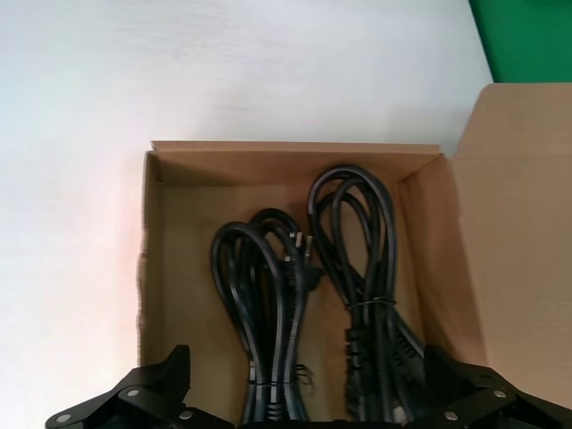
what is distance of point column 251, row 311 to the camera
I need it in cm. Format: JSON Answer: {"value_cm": 18.9}
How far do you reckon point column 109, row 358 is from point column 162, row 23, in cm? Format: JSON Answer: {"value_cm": 23.7}
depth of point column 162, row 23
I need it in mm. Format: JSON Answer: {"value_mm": 264}
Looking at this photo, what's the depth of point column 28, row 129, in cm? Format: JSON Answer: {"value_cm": 22.1}
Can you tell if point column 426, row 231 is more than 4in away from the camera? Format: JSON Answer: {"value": true}
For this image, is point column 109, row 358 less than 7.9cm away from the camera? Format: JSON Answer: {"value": false}
